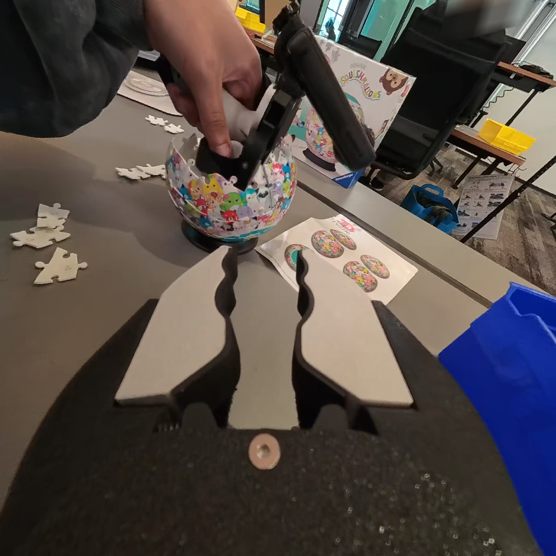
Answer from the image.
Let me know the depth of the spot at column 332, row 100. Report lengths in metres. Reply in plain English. From the viewpoint of this photo, the spot at column 332, row 100 is 0.199 m away.
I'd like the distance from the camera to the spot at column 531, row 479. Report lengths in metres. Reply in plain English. Relative to the camera, the spot at column 531, row 479 sits at a depth of 0.175 m.
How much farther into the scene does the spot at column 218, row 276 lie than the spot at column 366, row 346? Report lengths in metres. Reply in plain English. The spot at column 218, row 276 sits deeper in the scene than the spot at column 366, row 346, by 0.025 m.
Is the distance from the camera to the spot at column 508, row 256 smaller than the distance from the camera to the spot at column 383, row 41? Yes
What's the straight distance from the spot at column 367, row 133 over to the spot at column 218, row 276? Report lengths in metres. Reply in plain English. The spot at column 218, row 276 lies at a distance from the spot at column 367, row 133 of about 0.470 m.
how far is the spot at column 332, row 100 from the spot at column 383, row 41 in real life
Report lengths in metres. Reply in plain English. From the spot at column 383, row 41 to the spot at column 332, row 100 it is 6.049 m.
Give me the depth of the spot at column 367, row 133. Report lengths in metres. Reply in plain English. In camera coordinates, the spot at column 367, row 133 has a depth of 0.454 m.
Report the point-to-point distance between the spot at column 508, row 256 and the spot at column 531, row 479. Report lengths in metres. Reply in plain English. The actual distance between the spot at column 508, row 256 and the spot at column 531, row 479 is close to 2.896 m.
